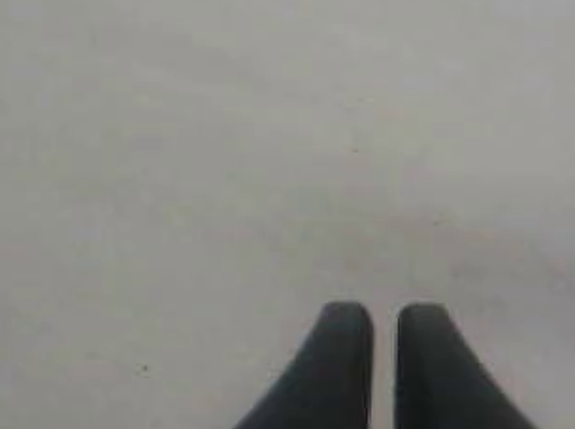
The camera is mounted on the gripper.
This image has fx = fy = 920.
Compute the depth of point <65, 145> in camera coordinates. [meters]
0.358 m.
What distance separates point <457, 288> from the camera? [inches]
13.3 in.
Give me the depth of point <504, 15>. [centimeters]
48.3 cm.
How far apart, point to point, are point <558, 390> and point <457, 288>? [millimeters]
51 mm.
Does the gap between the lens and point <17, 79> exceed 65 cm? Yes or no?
No.
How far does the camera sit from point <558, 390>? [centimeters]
31.3 cm.
